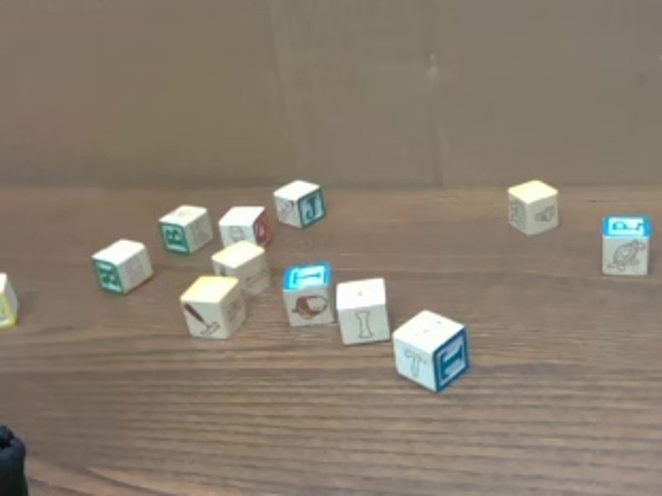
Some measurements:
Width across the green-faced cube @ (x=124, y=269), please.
4.2 cm.
